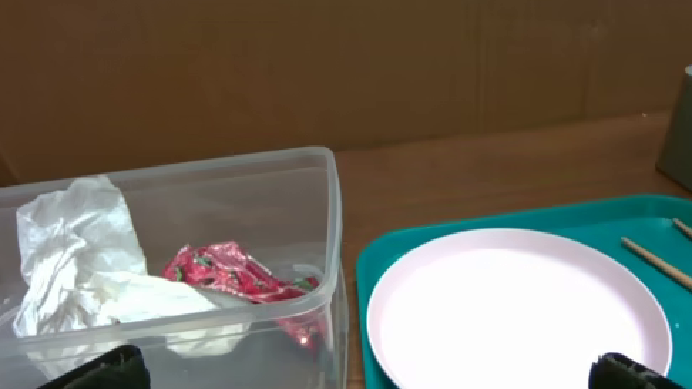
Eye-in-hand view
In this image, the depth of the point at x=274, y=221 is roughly 387 millimeters.
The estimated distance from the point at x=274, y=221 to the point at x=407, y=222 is 134 millimeters.
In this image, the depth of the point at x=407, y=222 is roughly 446 millimeters.
